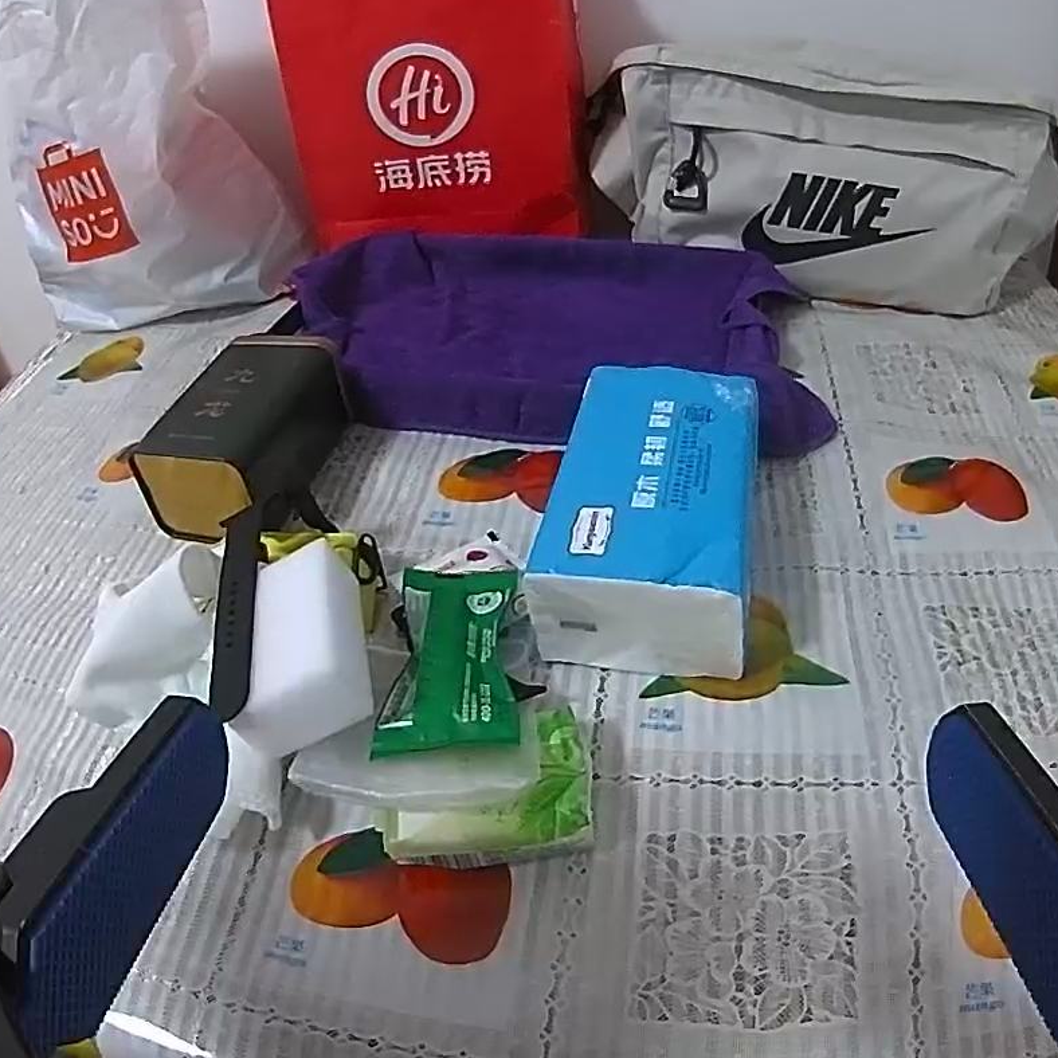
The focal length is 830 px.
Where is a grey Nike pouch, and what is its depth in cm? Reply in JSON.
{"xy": [885, 187], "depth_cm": 54.8}
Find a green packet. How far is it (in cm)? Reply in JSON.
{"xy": [453, 702], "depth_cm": 29.9}
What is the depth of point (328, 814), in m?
0.30
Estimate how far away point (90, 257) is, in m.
0.58
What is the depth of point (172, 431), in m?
0.41
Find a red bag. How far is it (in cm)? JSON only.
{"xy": [430, 66], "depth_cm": 57.1}
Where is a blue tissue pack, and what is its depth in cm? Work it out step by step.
Pixel: (639, 551)
Edge pixels: (546, 512), (750, 526)
Span in pixels = √((750 − 546)² + (526 − 512)²) = 204 px
True span ≈ 8.5 cm
Distance = focal length × true span / span in pixels = 830 × 8.5 / 204 = 34.6 cm
